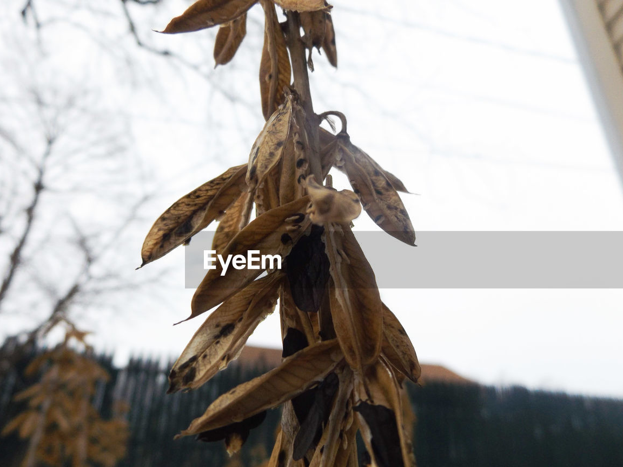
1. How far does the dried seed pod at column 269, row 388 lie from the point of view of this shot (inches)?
5.7 in
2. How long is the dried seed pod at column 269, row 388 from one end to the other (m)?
0.052 m
